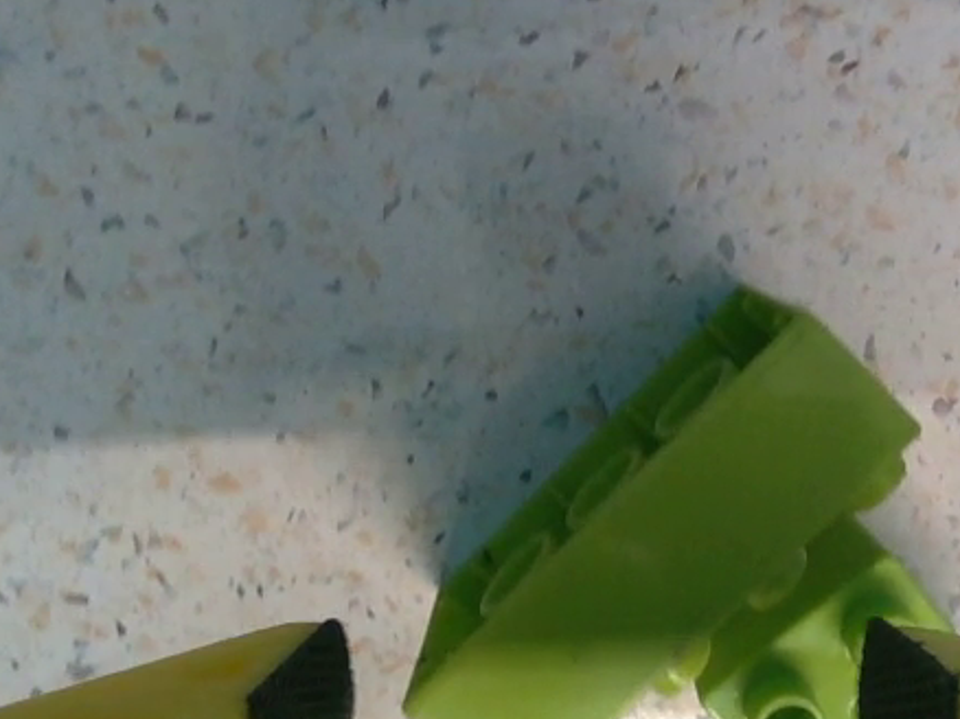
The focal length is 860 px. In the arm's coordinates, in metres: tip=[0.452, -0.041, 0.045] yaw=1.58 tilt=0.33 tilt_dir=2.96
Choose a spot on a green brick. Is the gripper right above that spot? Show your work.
Green brick: pixel (776, 685)
Going straight down, the gripper lands at: (604, 661)
Error right in the picture ≈ 0.022 m
Error up in the picture ≈ -0.009 m
Picture right, in the arm's axes = (cos(yaw), sin(yaw)) = (cos(1.58), sin(1.58)) = (-0.009, 1.000)
Picture up, in the arm's axes = (-sin(yaw), cos(yaw)) = (-1.000, -0.009)
Move = error right × picture right + error up × picture up = 0.022 × (-0.009, 1.000) + (-0.009) × (-1.000, -0.009) = (0.009, 0.022) m
New position = tip + move = (0.452, -0.041) + (0.009, 0.022) = (0.461, -0.019) m
Length of the move = √(0.009² + 0.022²) = 0.024 m
Lined up (within 0.02 m)? 0.024 ≥ 0.02, so no
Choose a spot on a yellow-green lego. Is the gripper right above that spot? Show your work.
Yellow-green lego: pixel (761, 435)
Going straight down, the gripper lands at: (604, 661)
Error right in the picture ≈ 0.016 m
Error up in the picture ≈ 0.026 m
Picture right, in the arm's axes = (cos(yaw), sin(yaw)) = (cos(1.58), sin(1.58)) = (-0.009, 1.000)
Picture up, in the arm's axes = (-sin(yaw), cos(yaw)) = (-1.000, -0.009)
Move = error right × picture right + error up × picture up = 0.016 × (-0.009, 1.000) + 0.026 × (-1.000, -0.009) = (-0.026, 0.016) m
New position = tip + move = (0.452, -0.041) + (-0.026, 0.016) = (0.426, -0.025) m
Length of the move = √((-0.026)² + 0.016²) = 0.031 m
Lined up (within 0.02 m)? 0.031 ≥ 0.02, so no
